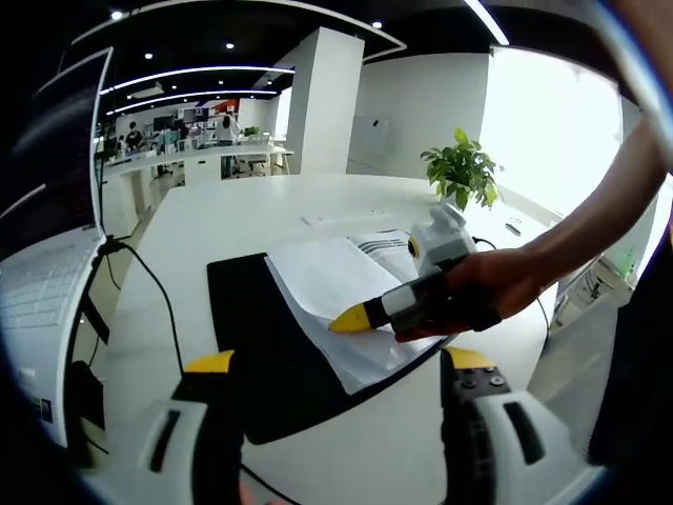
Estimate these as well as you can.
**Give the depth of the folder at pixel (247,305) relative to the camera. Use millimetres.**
about 295mm

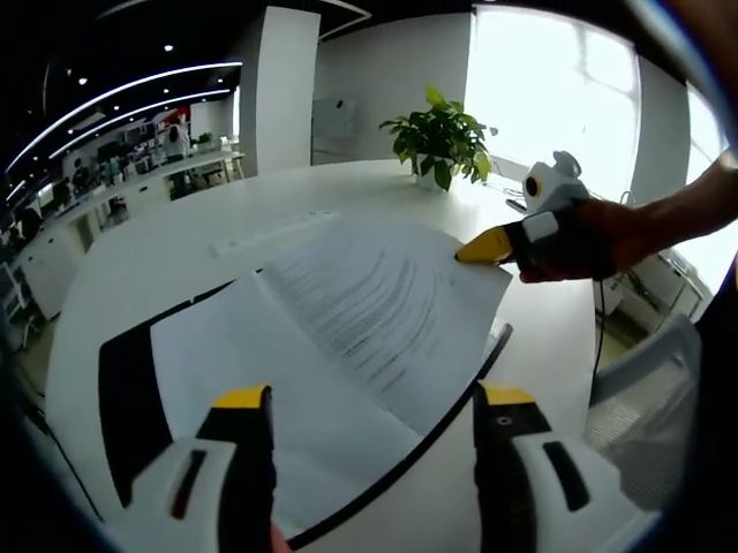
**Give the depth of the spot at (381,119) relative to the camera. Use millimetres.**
about 2493mm

